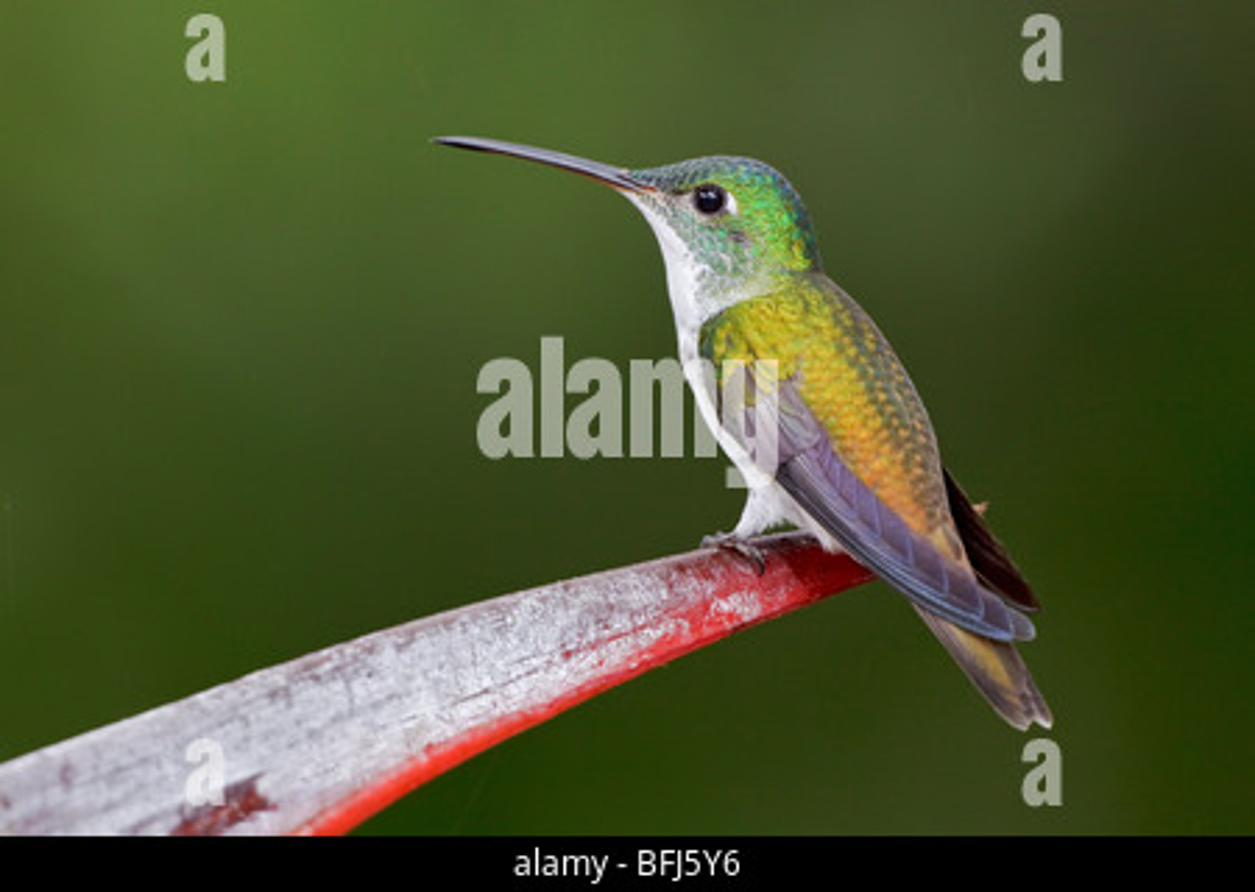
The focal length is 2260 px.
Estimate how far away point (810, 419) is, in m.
0.222
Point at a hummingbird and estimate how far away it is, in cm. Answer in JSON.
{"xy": [821, 405], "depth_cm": 22.2}
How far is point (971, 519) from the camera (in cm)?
22.7
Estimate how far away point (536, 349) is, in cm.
28.8
